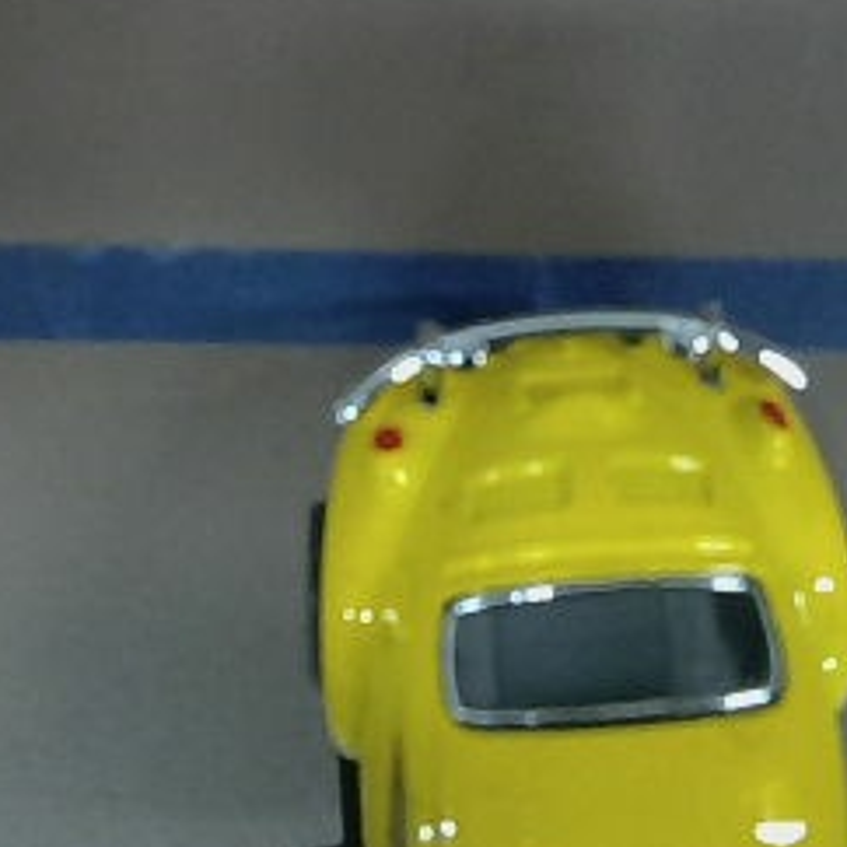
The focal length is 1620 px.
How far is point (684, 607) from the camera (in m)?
0.13
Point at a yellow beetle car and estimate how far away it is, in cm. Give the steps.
Pixel: (593, 628)
Edges: (351, 759), (841, 759)
Size in pixels = 841 - 351 = 490 px
Real size ≈ 4.0 cm
Depth = focal length * real size / size in pixels = 1620 * 4.0 / 490 = 13.2 cm
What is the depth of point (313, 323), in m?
0.16
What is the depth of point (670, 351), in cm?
14.6
